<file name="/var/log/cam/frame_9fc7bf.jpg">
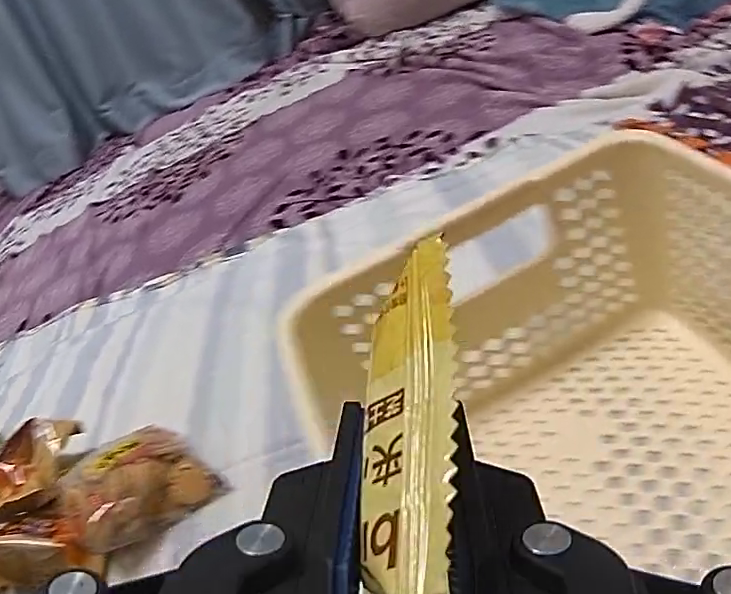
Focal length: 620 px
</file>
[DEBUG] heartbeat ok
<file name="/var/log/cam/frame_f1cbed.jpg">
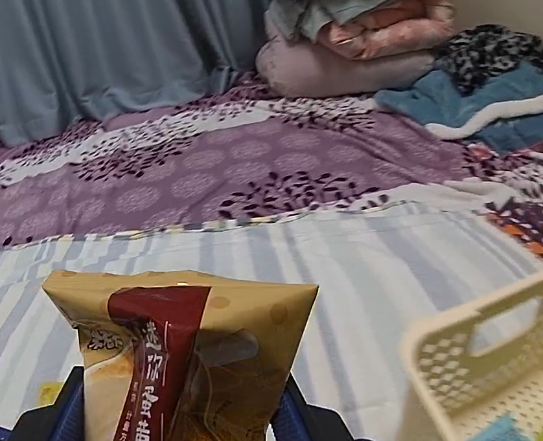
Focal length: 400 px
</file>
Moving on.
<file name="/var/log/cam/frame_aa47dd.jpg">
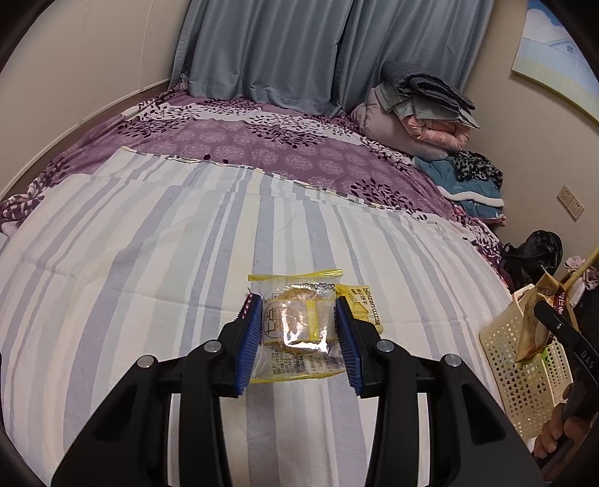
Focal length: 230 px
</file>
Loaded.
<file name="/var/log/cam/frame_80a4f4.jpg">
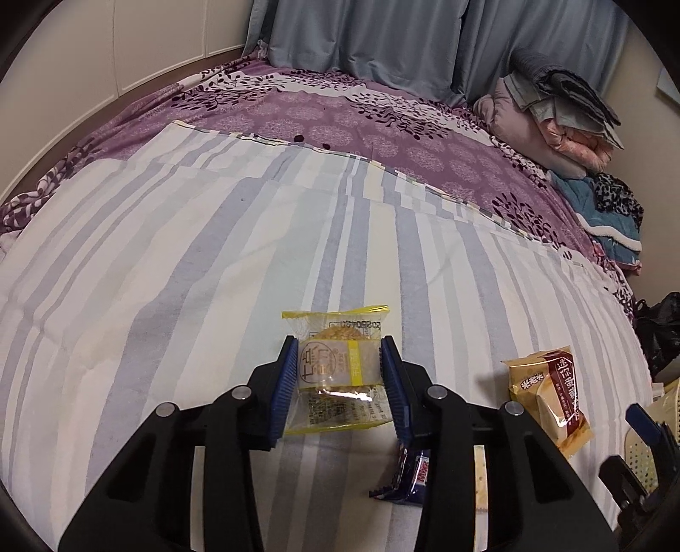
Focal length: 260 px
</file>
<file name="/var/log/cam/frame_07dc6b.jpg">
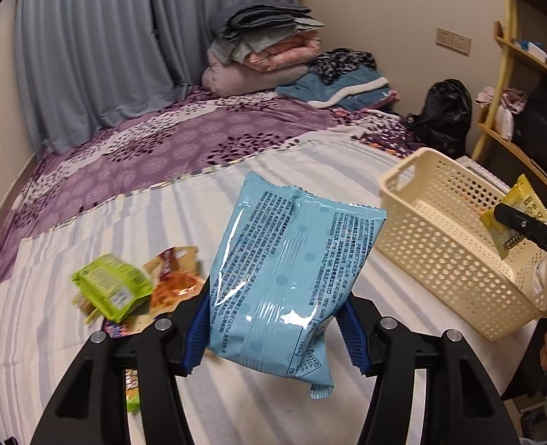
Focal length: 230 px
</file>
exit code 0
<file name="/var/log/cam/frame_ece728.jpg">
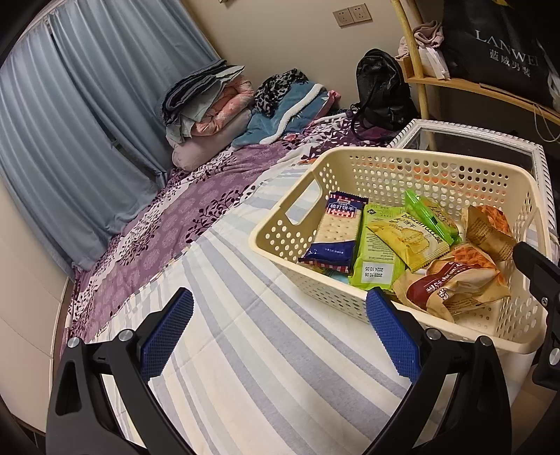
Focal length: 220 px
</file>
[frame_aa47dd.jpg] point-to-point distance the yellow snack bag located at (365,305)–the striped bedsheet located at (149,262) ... 0.28m.
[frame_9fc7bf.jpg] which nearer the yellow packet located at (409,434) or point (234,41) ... The yellow packet located at (409,434).
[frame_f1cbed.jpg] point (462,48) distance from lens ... 0.97m.
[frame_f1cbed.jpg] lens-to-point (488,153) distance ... 0.84m.
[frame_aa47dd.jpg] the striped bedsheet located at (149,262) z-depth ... 0.25m.
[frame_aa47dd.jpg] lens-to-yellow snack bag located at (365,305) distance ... 0.28m.
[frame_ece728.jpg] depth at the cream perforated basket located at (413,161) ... 0.21m.
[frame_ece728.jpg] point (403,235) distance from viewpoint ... 0.17m.
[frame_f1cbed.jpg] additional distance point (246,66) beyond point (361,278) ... 1.02m.
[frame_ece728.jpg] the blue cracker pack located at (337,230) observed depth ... 0.23m.
